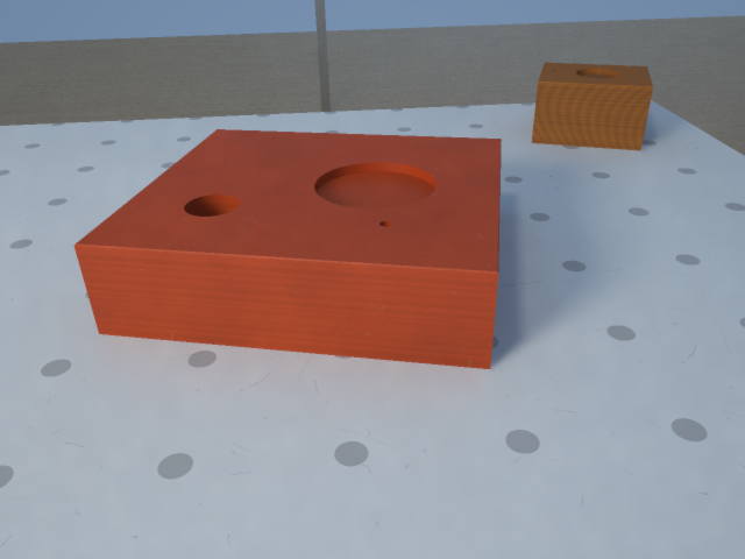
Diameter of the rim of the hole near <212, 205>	0.9 inches
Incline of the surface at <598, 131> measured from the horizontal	90 degrees
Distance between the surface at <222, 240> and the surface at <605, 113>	11.8 inches
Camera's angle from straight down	60 degrees
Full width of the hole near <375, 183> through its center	2.2 inches
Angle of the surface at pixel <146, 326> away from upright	0 degrees
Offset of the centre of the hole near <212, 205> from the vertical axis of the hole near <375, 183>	2.8 inches
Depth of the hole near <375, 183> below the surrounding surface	0.2 inches
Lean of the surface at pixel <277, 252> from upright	88 degrees
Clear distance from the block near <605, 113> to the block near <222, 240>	4.8 inches
